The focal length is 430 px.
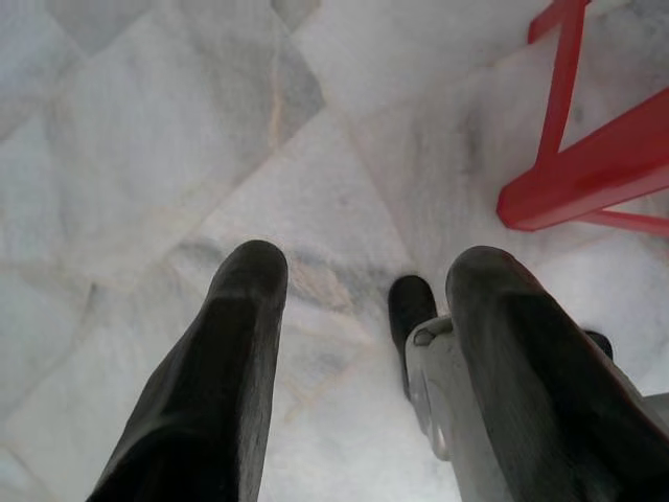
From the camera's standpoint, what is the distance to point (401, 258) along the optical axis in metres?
0.655

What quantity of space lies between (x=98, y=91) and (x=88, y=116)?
0.149ft

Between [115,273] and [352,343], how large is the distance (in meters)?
0.402

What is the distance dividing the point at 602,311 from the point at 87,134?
86.8 centimetres

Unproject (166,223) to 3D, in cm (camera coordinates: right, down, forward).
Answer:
(-27.7, -4.6, 68.4)

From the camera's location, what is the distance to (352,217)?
0.662 meters

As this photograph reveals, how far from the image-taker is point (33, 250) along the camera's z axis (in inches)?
27.56

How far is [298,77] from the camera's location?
676 millimetres

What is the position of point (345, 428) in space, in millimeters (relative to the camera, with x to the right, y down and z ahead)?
(12, 271, 650)

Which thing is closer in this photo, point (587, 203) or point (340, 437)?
point (587, 203)

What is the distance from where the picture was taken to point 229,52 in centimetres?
68.6

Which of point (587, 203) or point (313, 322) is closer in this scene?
point (587, 203)

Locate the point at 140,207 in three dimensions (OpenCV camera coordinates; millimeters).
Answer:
(-322, -72, 689)

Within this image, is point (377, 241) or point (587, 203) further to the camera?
point (377, 241)

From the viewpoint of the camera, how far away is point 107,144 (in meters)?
0.697

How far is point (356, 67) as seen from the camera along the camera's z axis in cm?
67.0

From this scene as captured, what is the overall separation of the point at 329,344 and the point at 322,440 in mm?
148

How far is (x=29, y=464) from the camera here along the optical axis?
2.276 feet

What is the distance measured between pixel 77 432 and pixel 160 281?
0.283m

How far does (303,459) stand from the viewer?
0.653 metres

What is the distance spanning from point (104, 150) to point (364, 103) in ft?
1.428
